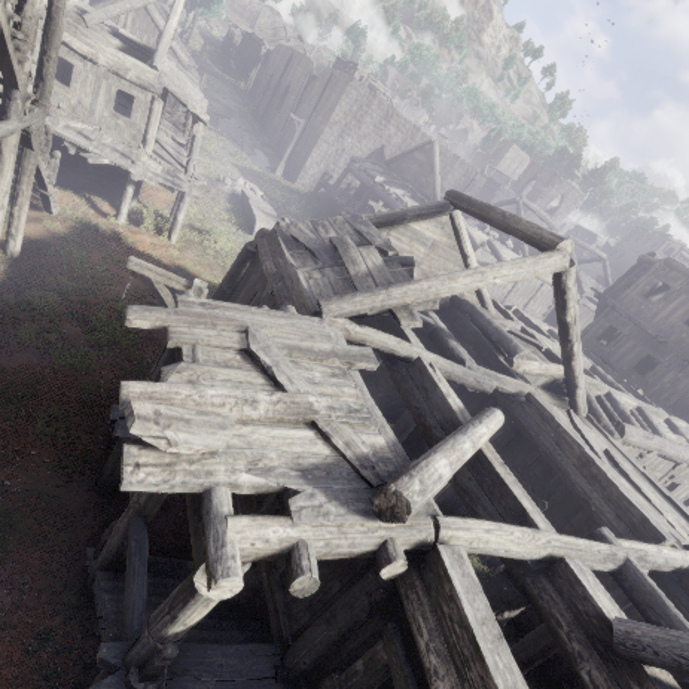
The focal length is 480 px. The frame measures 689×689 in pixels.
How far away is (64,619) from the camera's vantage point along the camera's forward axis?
23.8ft

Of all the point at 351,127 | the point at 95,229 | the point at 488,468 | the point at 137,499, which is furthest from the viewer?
the point at 351,127

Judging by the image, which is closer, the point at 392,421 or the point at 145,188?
the point at 392,421

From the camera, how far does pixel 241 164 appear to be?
39.5 m

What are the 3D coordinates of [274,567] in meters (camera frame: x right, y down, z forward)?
(-1.15, 3.63, 7.30)

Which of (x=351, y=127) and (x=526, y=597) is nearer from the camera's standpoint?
(x=526, y=597)

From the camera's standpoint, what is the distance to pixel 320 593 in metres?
6.28

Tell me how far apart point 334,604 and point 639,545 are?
17.8 feet

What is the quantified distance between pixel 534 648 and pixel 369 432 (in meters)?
7.64

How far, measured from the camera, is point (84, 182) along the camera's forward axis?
21.1 metres

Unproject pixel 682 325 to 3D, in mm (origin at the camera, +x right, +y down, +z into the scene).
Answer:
(15015, -696, 23252)

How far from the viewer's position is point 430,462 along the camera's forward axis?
5.81 metres

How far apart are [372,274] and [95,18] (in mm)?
19271

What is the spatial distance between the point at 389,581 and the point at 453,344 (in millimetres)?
7575

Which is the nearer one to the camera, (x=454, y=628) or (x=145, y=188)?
(x=454, y=628)

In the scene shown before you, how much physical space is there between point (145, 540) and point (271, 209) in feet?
91.8

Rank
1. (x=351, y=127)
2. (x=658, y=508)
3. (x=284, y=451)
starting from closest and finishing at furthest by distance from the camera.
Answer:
(x=284, y=451) → (x=658, y=508) → (x=351, y=127)

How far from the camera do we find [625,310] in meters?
25.3

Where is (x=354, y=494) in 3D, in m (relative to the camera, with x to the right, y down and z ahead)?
(0.10, 1.72, 5.28)

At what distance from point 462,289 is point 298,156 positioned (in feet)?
128

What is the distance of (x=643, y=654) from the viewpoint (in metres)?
5.34

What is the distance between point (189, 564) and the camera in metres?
9.18

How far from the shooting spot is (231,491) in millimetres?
4834
